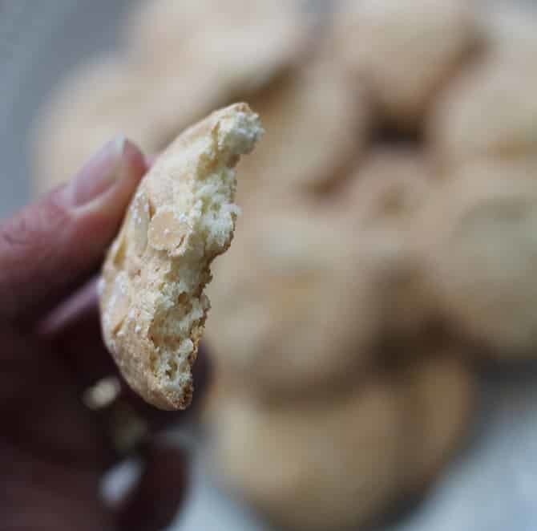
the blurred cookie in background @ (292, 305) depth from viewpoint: 30.2cm
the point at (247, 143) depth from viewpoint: 16.8cm
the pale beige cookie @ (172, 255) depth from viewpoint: 16.3cm
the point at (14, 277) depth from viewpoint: 20.4cm
